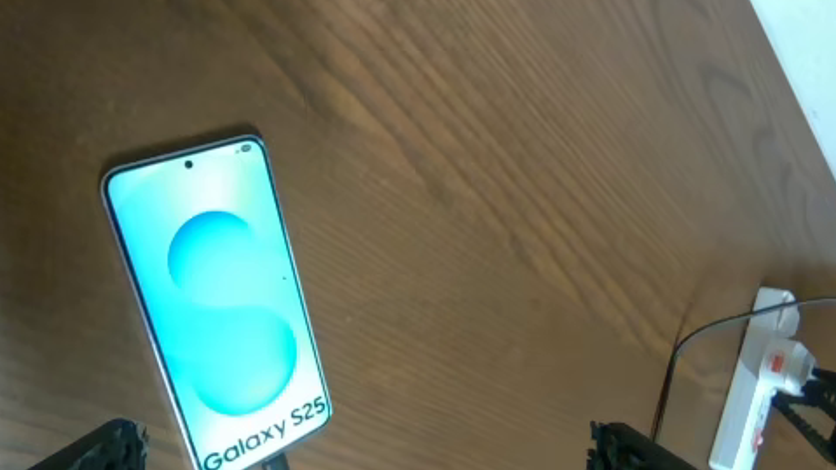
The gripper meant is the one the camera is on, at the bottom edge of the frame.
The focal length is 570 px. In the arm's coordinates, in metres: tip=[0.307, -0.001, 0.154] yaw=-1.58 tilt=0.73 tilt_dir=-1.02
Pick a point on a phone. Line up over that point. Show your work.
Phone: at (191, 200)
Where the gripper would land: (112, 306)
Error right in the image ≈ 0.029 m
Error up in the image ≈ 0.042 m
Image right, in the arm's axes = (cos(yaw), sin(yaw)) = (cos(-1.58), sin(-1.58)) = (-0.009, -1.000)
Image up, in the arm's axes = (-sin(yaw), cos(yaw)) = (1.000, -0.009)
Move = error right * image right + error up * image up = 0.029 * (-0.009, -1.000) + 0.042 * (1.000, -0.009) = (0.042, -0.029) m
Goal = tip + move = (0.307, -0.001) + (0.042, -0.029) = (0.349, -0.030) m
Length of the move = sqrt(0.042^2 + (-0.029)^2) = 0.051 m
Lined up before moving (within 0.02 m)? 0.051 >= 0.02, so no
